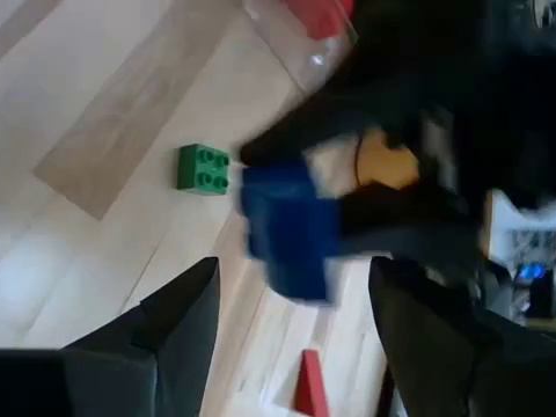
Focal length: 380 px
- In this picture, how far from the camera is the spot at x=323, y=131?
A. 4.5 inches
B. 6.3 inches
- A. 4.5 inches
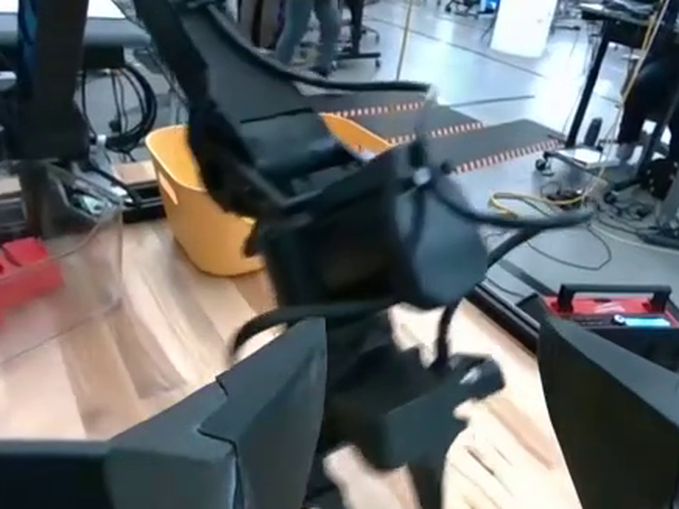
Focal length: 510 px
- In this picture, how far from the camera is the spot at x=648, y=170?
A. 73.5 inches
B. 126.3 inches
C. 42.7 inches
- B. 126.3 inches
